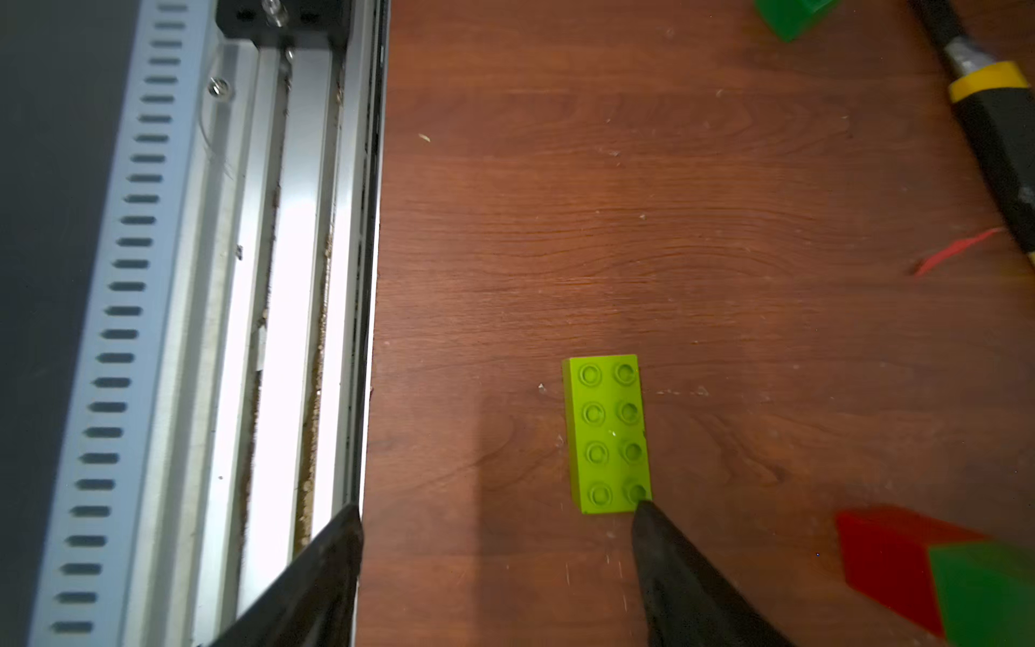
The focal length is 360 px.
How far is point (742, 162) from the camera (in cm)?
19.8
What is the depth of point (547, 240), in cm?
19.0
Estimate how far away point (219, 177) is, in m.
0.186
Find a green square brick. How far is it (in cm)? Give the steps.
Location: (601, 380)
Edges: (567, 437), (644, 431)
Size in the image = √((644 - 567)² + (437 - 431)²) = 77 px
Real size ≈ 3.4 cm
Depth = focal length · real size / size in the image = 360 · 3.4 / 77 = 15.9 cm
